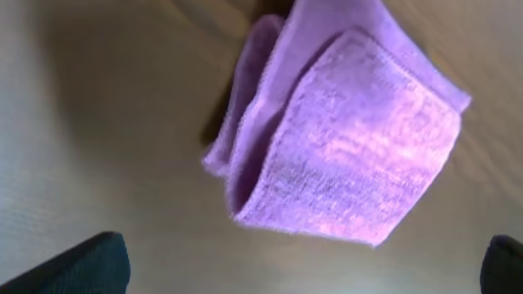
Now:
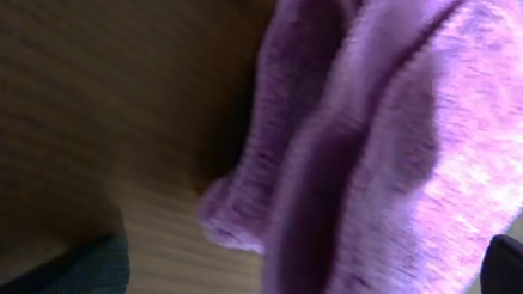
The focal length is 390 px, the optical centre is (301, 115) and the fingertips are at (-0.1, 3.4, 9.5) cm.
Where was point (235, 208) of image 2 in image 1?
[217, 155]
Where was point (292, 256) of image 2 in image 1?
[244, 176]
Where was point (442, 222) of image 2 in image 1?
[362, 169]
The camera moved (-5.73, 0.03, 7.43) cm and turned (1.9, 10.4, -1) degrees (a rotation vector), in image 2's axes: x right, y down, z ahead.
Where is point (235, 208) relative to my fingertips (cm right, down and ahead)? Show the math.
Match in image 1: (217, 155)
Lens distortion: small
Corrected for the turn = (217, 155) rotated by (-1.9, -10.4, 1) degrees = (138, 169)
Parallax in x = 138 - 235 = -97 px
Pixels from centre = 138 - 301 = -163 px
Depth = (focal length * move right - pixels from centre * move ahead) / parallax = (390 * (-5.73) - (-163) * 7.43) / (-97) = (-2234.7 - (-1211.09)) / (-97) = -1023.61 / (-97) = 10.6 cm
Right of the camera = (x - centre x) * depth / focal length = (235 - 301) * 10.6 / 390 = -1.8 cm
Down from the camera = (y - centre y) * depth / focal length = (208 - 115) * 10.6 / 390 = 2.5 cm
Offset = (right, down, depth) - fingertips = (-1.8, 2.5, 10.6) - (-0.1, 3.4, 9.5) = (-1.7, -0.9, 1.1) cm
If I closed now, would that point be between the fingertips? maybe
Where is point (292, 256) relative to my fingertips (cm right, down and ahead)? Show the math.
Match in image 1: (244, 176)
Lens distortion: small
Corrected for the turn = (244, 176) rotated by (-1.9, -10.4, 1) degrees = (167, 191)
Parallax in x = 167 - 292 = -125 px
Pixels from centre = 167 - 301 = -134 px
Depth = (focal length * move right - pixels from centre * move ahead) / parallax = (390 * (-5.73) - (-134) * 7.43) / (-125) = (-2234.7 - (-995.62)) / (-125) = -1239.08 / (-125) = 9.9 cm
Right of the camera = (x - centre x) * depth / focal length = (292 - 301) * 9.9 / 390 = -0.2 cm
Down from the camera = (y - centre y) * depth / focal length = (256 - 115) * 9.9 / 390 = 3.6 cm
Offset = (right, down, depth) - fingertips = (-0.2, 3.6, 9.9) - (-0.1, 3.4, 9.5) = (-0.1, 0.2, 0.4) cm
If I closed now, would that point be between the fingertips? yes
